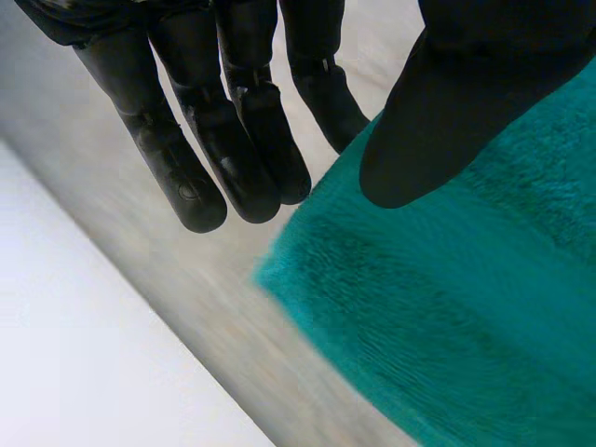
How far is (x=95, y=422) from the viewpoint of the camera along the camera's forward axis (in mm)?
592

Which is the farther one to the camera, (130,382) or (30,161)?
(30,161)

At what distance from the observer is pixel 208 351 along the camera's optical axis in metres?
0.62

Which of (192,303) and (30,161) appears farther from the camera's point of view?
(30,161)

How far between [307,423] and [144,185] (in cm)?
51.5

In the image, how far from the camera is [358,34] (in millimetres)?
544

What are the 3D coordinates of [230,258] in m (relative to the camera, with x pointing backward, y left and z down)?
(-0.635, 0.119, 0.055)

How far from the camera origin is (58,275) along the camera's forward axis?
0.66m

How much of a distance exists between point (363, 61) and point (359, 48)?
0.02 meters

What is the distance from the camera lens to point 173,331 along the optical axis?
0.65m

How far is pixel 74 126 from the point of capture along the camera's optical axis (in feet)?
2.49

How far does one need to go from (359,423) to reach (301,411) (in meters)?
0.09

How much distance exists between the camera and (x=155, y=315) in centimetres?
65.8

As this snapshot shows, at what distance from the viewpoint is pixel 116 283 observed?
0.68 m

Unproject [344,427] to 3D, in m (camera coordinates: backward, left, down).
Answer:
(-0.537, -0.067, 0.298)

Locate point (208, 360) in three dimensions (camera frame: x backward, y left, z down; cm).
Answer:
(-62.0, 15.5, 22.9)

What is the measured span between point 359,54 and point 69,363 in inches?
26.74

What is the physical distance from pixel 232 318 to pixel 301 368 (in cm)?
14.2

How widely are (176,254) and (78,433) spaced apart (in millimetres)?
314

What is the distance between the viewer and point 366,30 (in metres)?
0.54

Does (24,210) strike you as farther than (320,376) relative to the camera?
Yes
